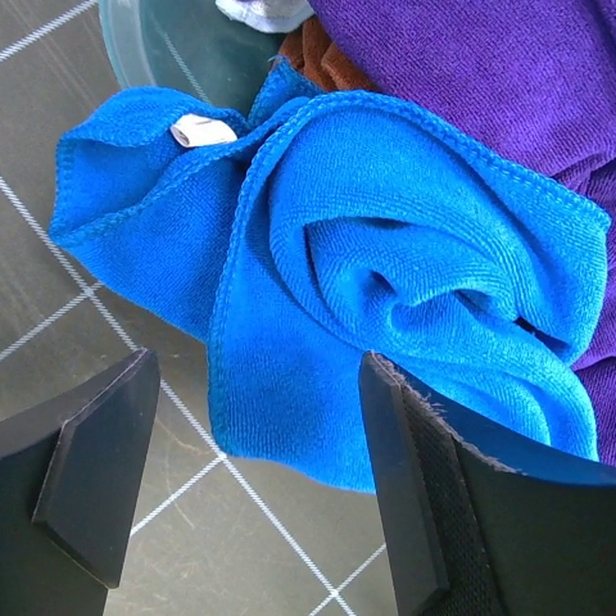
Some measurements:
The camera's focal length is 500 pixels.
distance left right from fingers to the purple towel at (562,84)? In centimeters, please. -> Close to 10.5 centimeters right.
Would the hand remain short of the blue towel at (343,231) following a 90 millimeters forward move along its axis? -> No.
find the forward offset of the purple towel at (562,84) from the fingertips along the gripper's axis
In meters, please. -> Something like 0.088 meters.
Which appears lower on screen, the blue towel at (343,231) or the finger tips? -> In the 2D image, the finger tips appear lower than the blue towel at (343,231).
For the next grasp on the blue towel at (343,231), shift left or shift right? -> Right for the blue towel at (343,231).
